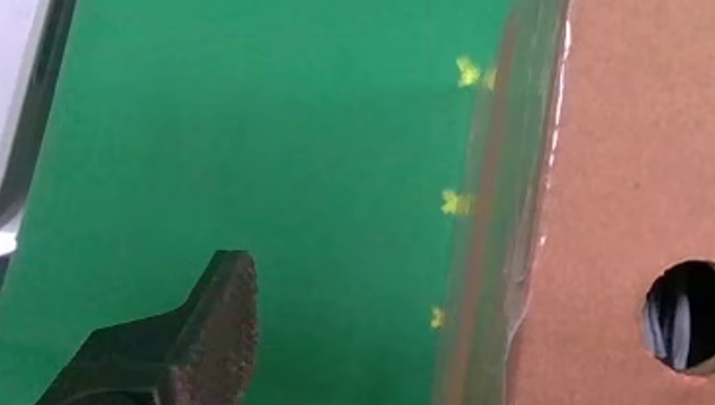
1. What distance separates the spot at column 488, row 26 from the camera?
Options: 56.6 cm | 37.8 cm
37.8 cm
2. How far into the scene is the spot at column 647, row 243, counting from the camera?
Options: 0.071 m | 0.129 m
0.129 m
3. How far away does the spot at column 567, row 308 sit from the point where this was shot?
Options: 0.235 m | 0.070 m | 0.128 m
0.128 m
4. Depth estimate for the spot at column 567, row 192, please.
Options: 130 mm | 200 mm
130 mm
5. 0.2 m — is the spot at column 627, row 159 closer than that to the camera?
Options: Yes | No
Yes
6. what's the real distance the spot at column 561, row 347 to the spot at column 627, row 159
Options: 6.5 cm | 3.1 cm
3.1 cm
